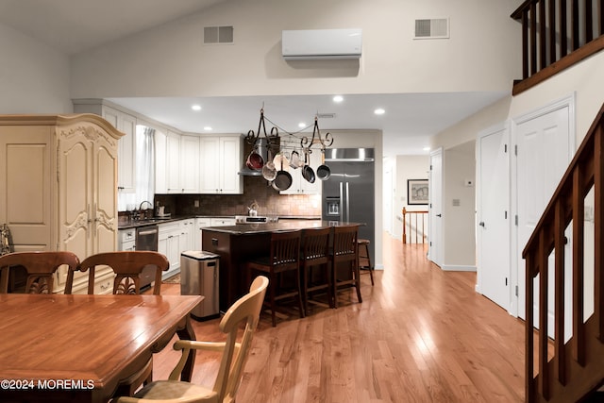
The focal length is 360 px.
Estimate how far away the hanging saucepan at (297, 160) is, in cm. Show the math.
Endpoints: (296, 150), (296, 169)
True size: about 23.7 cm
Apparent size = 169 - 150 = 19 px
Distance from the camera = focal length * true size / apparent size = 360 * 23.7 / 19 = 449.1 cm
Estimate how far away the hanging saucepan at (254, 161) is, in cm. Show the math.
Endpoints: (254, 150), (254, 170)
True size: about 24.3 cm
Apparent size = 170 - 150 = 20 px
Distance from the camera = focal length * true size / apparent size = 360 * 24.3 / 20 = 437.4 cm
